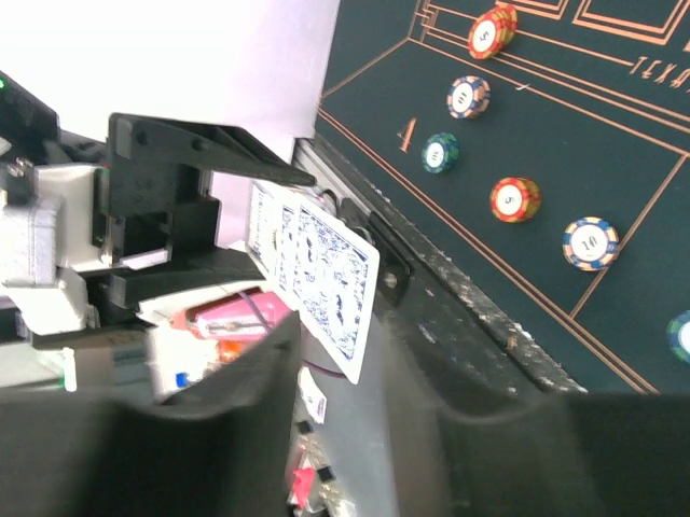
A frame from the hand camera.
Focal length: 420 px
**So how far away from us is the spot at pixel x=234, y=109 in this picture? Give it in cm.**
Maybe 72.0 centimetres.

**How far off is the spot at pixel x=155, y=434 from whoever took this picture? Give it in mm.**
Close to 47 millimetres.

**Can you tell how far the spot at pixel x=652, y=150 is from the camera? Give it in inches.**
11.7 inches from the camera.

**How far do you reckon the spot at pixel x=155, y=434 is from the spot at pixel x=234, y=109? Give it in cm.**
It's about 74.9 centimetres.

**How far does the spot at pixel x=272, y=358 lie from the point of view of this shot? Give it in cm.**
About 11.5 centimetres from the camera.

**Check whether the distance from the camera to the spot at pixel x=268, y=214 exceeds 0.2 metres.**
Yes.

